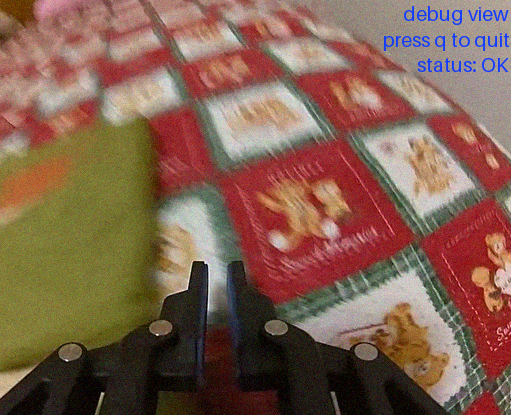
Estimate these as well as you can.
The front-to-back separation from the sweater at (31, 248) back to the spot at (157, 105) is 10.0 centimeters.
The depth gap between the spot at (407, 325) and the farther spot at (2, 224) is 4.1 centimeters.
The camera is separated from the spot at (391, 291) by 13.3 centimeters.
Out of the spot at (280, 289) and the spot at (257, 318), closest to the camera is the spot at (257, 318).
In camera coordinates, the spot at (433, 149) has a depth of 19.4 centimeters.
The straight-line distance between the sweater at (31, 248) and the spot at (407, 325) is 21.6 centimeters.
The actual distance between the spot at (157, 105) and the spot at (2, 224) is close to 16.9 centimeters.
